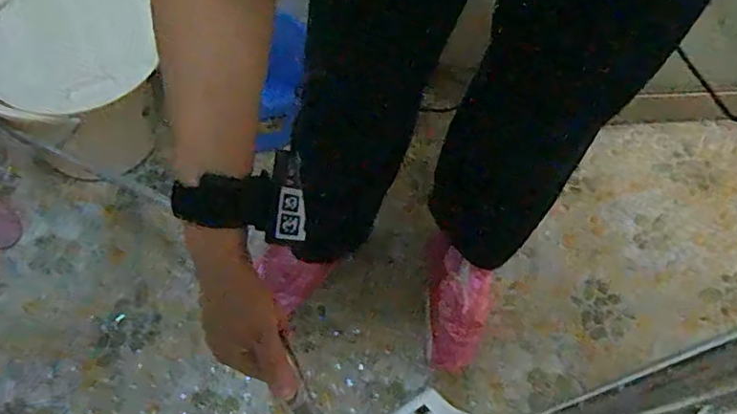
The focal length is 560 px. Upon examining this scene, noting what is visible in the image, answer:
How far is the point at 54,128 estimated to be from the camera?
35.05 inches

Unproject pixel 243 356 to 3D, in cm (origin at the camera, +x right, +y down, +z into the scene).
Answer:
(-22.3, 26.5, 99.5)

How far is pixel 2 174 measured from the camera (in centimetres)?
100.5

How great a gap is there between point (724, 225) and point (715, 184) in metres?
0.099

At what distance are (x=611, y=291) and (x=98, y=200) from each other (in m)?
1.021

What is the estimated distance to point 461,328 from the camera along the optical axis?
3.246 feet

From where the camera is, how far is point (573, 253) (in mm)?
1145

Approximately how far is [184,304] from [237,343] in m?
0.120

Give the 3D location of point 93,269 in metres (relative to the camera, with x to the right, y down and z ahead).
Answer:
(-0.512, 0.116, 1.033)

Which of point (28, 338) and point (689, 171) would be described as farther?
point (689, 171)

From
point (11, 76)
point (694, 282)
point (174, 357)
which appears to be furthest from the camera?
point (694, 282)

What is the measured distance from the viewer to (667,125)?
130.3 cm

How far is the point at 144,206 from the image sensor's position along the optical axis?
3.595 ft

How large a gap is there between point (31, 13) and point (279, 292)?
2.086 feet

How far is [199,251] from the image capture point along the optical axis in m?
1.041

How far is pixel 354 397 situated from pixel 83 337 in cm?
49.8

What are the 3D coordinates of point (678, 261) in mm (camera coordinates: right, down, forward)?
(627, 111, 1149)

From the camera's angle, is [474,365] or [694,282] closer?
[474,365]

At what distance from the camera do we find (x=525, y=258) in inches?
43.81

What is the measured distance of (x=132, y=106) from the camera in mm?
1013

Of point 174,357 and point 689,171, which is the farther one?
point 689,171

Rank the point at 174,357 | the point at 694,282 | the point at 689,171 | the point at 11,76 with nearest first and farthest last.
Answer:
the point at 11,76
the point at 174,357
the point at 694,282
the point at 689,171

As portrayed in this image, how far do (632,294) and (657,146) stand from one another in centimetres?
37.6
